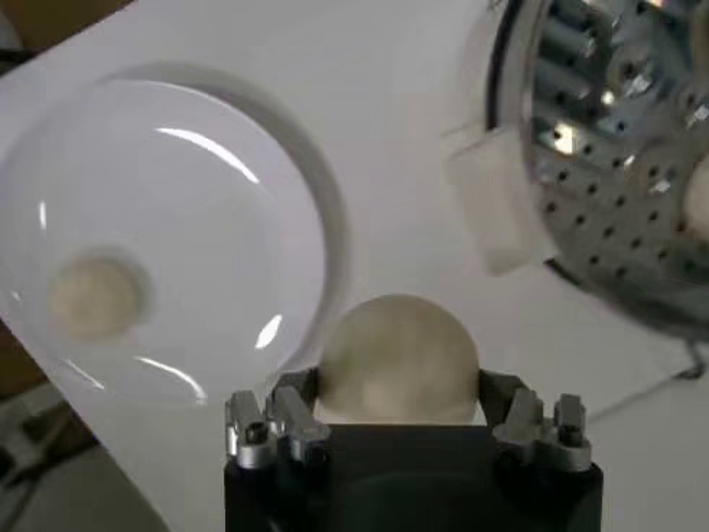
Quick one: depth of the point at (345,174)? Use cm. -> 46.8 centimeters.
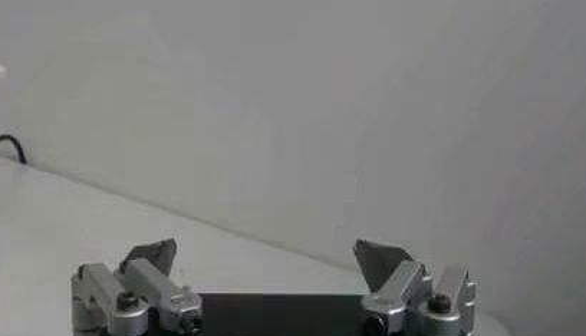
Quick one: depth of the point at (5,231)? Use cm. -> 44.0 centimeters.
